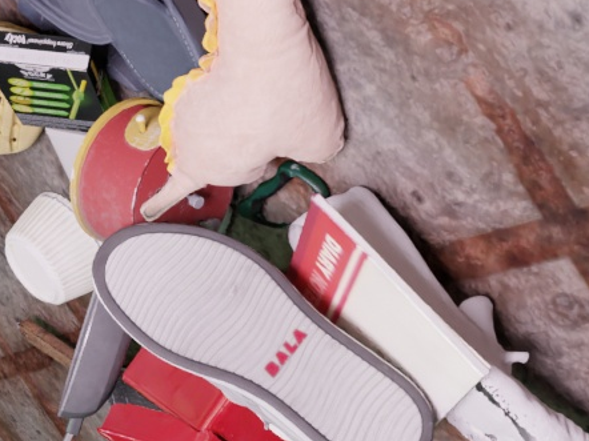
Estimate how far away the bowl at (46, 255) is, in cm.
124.8
